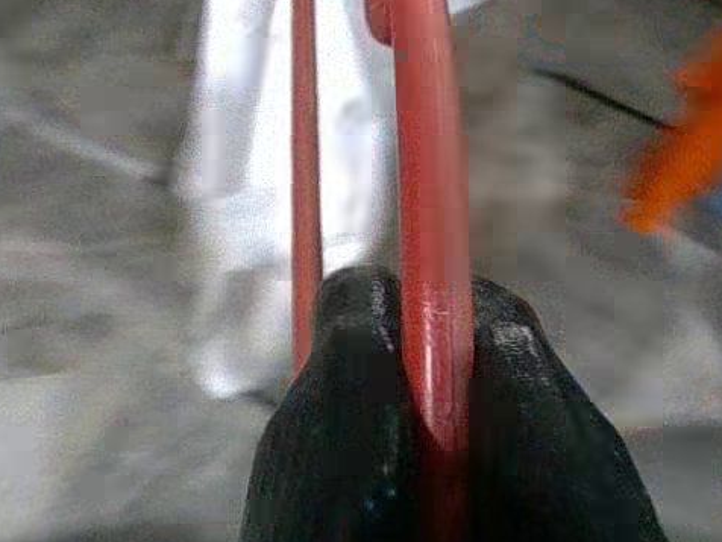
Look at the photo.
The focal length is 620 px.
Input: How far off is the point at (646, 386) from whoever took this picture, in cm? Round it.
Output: around 90cm
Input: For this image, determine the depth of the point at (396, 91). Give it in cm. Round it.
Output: around 8cm
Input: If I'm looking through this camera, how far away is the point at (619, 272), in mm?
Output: around 1007mm
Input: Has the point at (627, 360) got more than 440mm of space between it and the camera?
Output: yes
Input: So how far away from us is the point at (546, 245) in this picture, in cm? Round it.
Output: around 102cm
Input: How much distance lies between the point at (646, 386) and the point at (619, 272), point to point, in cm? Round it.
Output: around 20cm
